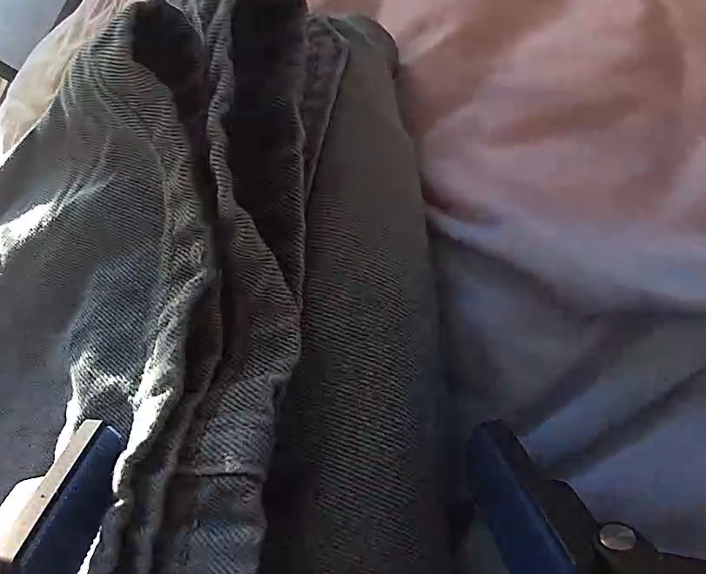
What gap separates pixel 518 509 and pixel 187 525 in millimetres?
61

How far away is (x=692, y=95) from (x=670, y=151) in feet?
0.06

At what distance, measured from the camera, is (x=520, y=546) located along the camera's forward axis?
0.284 ft

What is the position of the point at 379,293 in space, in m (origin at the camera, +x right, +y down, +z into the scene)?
(0.006, 0.002, 0.120)

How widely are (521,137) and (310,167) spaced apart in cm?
5.9

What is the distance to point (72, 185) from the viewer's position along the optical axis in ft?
0.48

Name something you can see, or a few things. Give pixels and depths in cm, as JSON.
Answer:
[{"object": "jeans", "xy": [224, 238], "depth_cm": 11.0}]

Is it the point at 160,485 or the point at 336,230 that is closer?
the point at 160,485

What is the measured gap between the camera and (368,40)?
16.0cm

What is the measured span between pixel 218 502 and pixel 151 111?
9.5cm

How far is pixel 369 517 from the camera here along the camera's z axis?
10.0 cm

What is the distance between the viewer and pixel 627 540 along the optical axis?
7.4 centimetres

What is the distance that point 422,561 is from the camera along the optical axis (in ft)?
0.34

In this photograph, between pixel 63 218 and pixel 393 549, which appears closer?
pixel 393 549

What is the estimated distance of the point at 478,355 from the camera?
130mm

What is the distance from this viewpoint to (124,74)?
0.12 m

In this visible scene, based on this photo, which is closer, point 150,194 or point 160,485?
point 160,485

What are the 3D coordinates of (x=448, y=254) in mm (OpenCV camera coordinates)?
(26, -9, 142)
